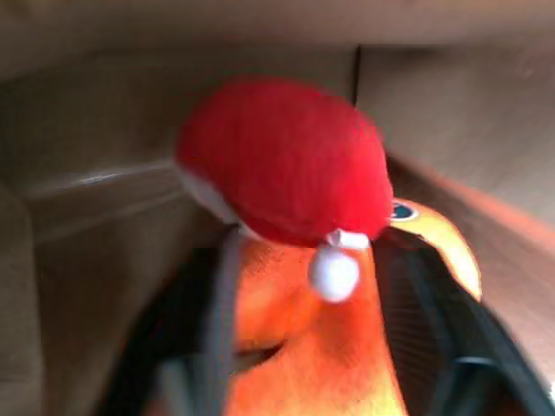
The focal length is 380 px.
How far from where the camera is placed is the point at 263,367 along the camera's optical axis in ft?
0.364

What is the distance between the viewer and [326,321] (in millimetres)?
110

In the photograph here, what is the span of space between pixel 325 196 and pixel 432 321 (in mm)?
36

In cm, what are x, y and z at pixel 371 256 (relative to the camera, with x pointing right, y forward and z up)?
(2.4, 9.5, -1.2)

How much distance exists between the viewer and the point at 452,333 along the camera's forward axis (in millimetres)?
64

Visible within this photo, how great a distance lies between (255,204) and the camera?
9.2 cm

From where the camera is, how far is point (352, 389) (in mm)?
99

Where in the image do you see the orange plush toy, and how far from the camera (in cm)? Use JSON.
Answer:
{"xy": [312, 354], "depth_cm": 10.9}

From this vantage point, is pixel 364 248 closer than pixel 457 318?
No

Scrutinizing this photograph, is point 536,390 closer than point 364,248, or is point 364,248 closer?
point 536,390

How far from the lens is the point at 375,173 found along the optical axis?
9.4 centimetres

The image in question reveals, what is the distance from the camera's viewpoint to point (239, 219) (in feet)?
0.324

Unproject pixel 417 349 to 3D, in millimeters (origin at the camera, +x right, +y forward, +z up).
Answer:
(26, 69, -26)

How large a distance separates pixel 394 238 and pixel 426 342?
0.026 m

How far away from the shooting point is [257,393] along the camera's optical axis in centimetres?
10.6

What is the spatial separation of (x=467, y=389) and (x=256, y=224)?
2.21 inches
